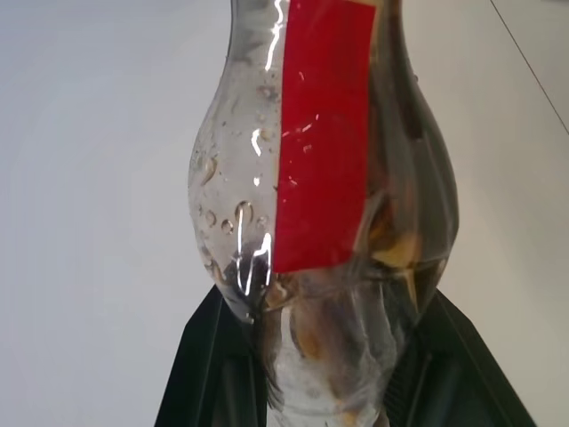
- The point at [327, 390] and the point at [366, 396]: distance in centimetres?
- ~0.9 centimeters.
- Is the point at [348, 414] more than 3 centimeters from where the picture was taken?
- Yes.
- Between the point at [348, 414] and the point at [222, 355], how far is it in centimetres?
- ~3.0 centimeters.
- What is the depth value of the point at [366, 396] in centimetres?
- ~7.1 centimeters.
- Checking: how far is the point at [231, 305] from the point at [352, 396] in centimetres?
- ~3.0 centimeters.
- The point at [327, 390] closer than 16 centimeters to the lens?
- Yes.
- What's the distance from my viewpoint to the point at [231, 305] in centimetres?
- ~7.1 centimeters.
